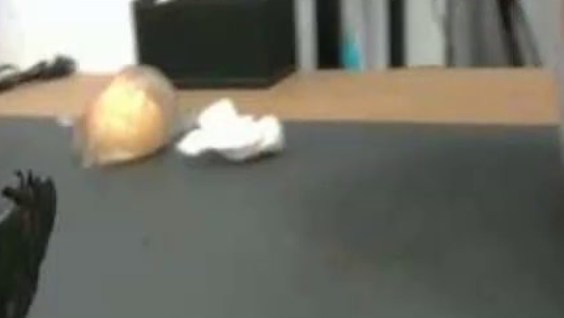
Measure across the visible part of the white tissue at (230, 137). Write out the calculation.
Actual span ≈ 4.5 cm
Edge pixels: (229, 158), (233, 108)
Span in pixels = sqrt((233 - 229)^2 + (158 - 108)^2) = 50 px
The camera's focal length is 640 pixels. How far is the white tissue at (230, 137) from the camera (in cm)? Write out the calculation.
Distance from the camera = focal length * actual span / span in pixels = 640 * 4.5 / 50 = 57.6 cm
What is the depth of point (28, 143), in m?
0.68
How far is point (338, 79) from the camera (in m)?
0.83
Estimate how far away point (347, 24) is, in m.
1.14
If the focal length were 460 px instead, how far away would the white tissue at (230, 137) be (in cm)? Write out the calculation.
Distance from the camera = focal length * actual span / span in pixels = 460 * 4.5 / 50 = 41.4 cm
